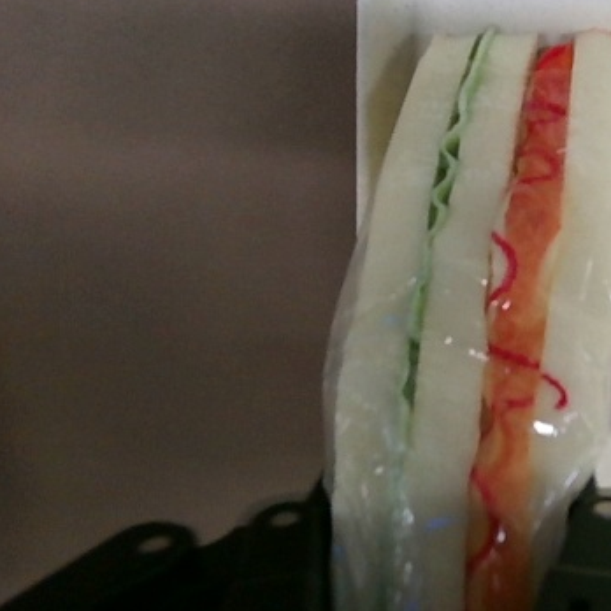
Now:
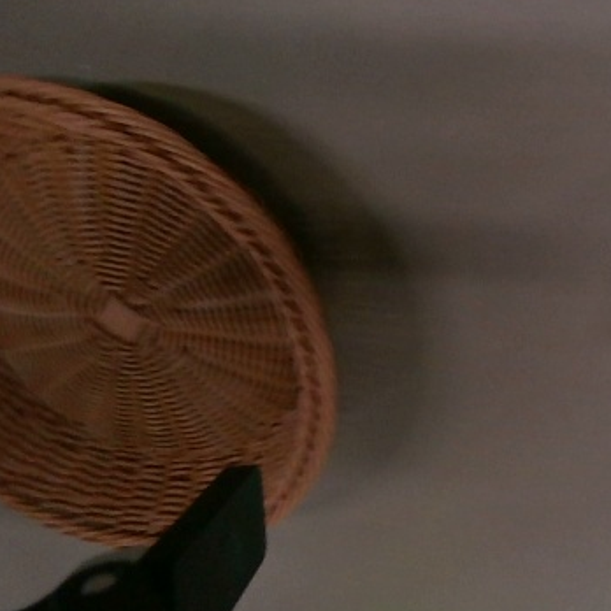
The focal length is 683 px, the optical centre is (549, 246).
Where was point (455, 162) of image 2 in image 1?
out of view
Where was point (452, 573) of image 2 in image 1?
out of view
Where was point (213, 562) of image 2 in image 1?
on the gripper
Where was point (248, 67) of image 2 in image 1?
out of view
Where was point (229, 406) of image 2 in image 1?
out of view
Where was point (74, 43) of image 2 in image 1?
out of view
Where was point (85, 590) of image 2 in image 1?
on the gripper
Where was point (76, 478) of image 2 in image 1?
out of view
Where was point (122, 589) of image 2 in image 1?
on the gripper
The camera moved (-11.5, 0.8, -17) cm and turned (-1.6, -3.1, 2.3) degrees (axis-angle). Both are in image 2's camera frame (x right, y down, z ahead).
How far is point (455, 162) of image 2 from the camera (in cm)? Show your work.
In image 1: out of view, so can't triangulate
Estimated depth ≈ 36.6 cm
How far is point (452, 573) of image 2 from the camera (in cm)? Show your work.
In image 1: out of view, so can't triangulate
Estimated depth ≈ 47.9 cm
